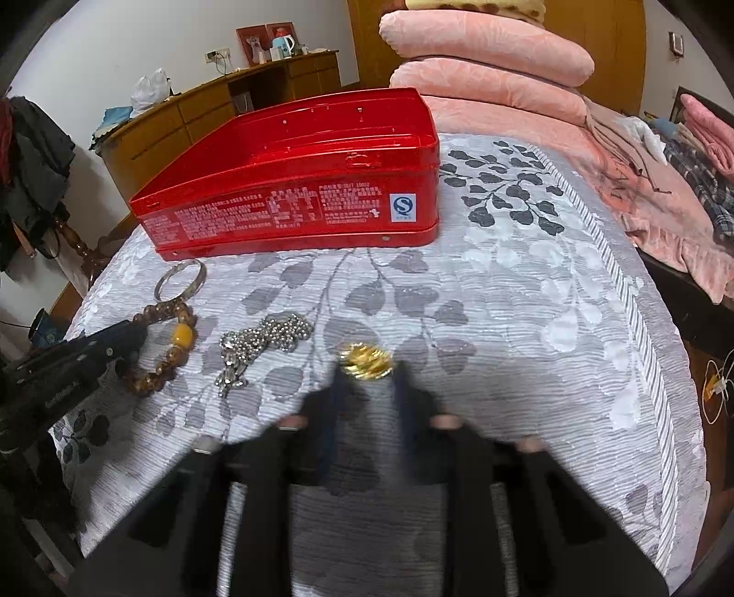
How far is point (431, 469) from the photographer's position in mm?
67

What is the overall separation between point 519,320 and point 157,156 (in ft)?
5.399

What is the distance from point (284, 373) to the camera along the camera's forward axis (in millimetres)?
132

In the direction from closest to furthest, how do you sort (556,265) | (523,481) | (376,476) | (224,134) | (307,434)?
(523,481) → (307,434) → (376,476) → (556,265) → (224,134)

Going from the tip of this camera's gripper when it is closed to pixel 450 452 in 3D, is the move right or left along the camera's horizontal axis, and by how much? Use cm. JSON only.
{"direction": "right", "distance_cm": 2.1}

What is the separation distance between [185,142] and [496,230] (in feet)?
5.454

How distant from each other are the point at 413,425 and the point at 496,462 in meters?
0.028

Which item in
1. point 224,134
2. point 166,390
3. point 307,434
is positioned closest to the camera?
point 307,434

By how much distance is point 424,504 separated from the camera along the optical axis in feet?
0.288

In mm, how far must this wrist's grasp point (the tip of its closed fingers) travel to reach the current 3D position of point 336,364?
17

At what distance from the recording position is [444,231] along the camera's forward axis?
185 millimetres

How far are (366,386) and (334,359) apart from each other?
0.071 ft

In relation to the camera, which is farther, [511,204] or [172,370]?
[511,204]

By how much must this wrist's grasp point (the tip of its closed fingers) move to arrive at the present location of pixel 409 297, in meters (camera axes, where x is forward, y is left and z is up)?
(0.023, -0.021, 0.039)

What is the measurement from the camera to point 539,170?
23.7cm

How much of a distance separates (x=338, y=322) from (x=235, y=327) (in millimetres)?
63

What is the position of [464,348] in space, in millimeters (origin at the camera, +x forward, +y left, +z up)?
(129, -46, -23)

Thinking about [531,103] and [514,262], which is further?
[531,103]

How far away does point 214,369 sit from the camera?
0.136 m

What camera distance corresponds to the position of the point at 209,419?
0.118m

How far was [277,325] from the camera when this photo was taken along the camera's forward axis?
14.9 cm

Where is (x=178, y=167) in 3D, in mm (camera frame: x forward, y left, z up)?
(213, 193, 135)

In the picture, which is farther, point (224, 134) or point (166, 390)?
point (224, 134)

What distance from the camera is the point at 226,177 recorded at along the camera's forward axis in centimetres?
14.3

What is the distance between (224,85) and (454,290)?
6.160 ft

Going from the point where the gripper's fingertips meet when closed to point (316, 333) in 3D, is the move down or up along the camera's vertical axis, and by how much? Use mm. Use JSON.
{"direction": "up", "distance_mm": 20}

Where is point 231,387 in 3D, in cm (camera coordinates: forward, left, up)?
(12.8, 7.0, -4.4)
